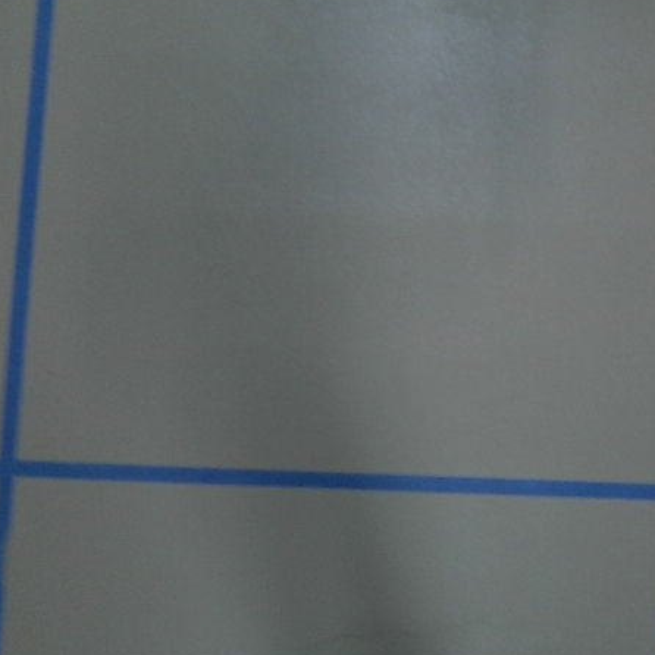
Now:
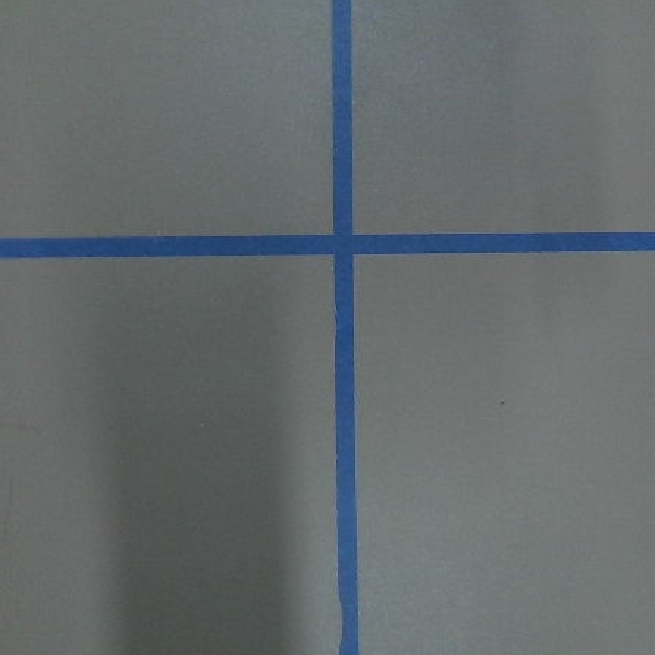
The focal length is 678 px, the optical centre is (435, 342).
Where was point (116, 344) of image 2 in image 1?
[493, 570]
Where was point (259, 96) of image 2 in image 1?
[625, 363]
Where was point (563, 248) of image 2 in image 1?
out of view
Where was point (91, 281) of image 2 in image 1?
[476, 515]
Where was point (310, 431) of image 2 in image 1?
[650, 651]
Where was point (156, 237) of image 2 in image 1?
[532, 480]
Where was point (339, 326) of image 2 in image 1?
out of view
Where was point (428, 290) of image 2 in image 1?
out of view
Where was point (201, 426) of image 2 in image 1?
[560, 643]
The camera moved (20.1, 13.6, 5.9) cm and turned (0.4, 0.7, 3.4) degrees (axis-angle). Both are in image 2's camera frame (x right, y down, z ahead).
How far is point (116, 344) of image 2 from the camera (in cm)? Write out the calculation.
In image 1: (493, 570)
Lens distortion: small
Corrected for the turn = (493, 570) rotated by (-0.4, -0.7, -3.4) degrees = (498, 571)
Shift in x = 498 − 116 = 382 px
Pixels from centre = 498 − 435 = 63 px
Depth = (focal length × move right − pixels from centre × move ahead) / shift = (678 × 20.1 − 63 × 5.9) / 382 = (13627.8 − 371.7) / 382 = 13256.1 / 382 = 34.7 cm
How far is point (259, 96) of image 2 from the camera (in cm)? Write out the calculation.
In image 1: (625, 363)
Lens distortion: small
Corrected for the turn = (625, 363) rotated by (-0.4, -0.7, -3.4) degrees = (617, 357)
Shift in x = 617 − 259 = 358 px
Pixels from centre = 617 − 435 = 182 px
Depth = (focal length × move right − pixels from centre × move ahead) / shift = (678 × 20.1 − 182 × 5.9) / 358 = (13627.8 − 1073.8) / 358 = 12554 / 358 = 35.1 cm
